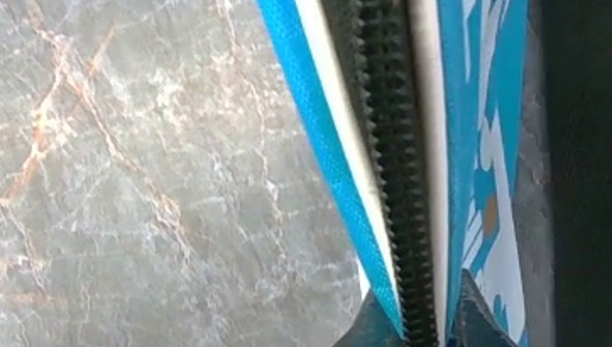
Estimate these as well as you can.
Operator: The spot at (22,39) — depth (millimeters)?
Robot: ~278 millimetres
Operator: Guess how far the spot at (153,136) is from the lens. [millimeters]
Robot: ~283 millimetres
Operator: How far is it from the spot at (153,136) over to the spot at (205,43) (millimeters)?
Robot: ~40 millimetres
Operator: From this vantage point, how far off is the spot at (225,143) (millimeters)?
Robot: ~280 millimetres
